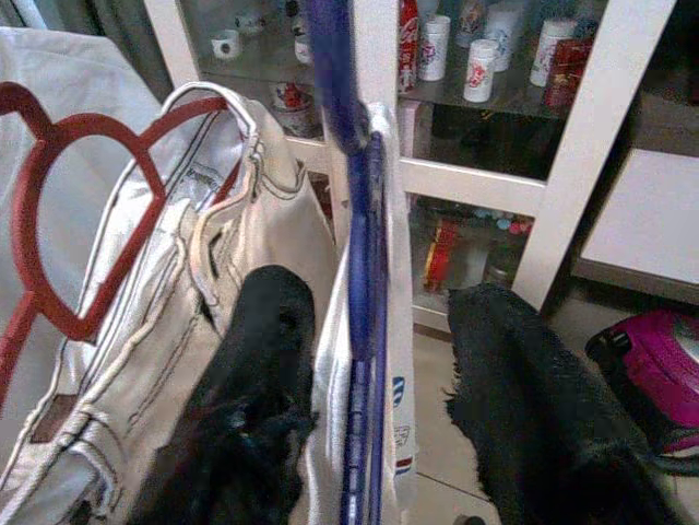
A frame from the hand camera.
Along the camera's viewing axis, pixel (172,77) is 76.6cm out.
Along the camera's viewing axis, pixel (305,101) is 82.0cm out.
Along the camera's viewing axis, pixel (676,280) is 68.2cm out.
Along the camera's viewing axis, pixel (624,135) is 58.9cm out.
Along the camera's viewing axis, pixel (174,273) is 16.5cm out.
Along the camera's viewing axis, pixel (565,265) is 76.0cm out.
